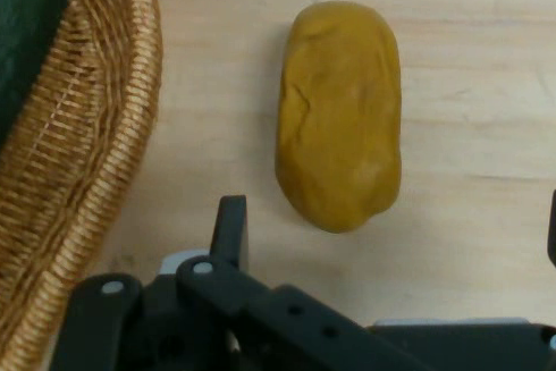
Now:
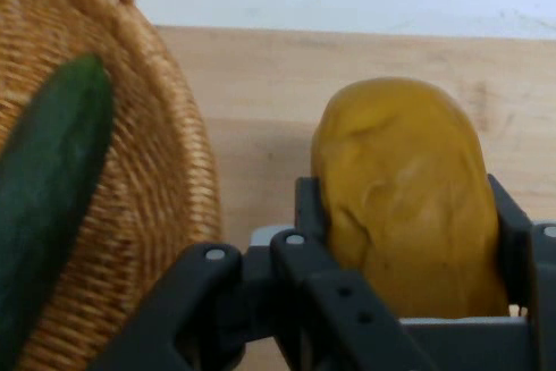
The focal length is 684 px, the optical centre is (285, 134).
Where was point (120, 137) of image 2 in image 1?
out of view
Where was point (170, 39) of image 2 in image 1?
out of view
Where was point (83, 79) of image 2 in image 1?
out of view
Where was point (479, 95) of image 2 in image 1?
out of view
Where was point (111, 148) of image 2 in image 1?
out of view
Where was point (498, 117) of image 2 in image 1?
out of view
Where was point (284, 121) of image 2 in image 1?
out of view
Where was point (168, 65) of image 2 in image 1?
out of view
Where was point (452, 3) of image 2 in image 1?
out of view
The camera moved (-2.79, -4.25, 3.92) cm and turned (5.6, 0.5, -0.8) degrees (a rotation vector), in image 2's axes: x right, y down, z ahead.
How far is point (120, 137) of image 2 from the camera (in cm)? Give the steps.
Match in image 1: out of view, so can't triangulate
Depth ≈ 28.2 cm
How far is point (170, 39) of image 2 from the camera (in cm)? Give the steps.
Match in image 1: out of view, so can't triangulate
Depth ≈ 30.7 cm
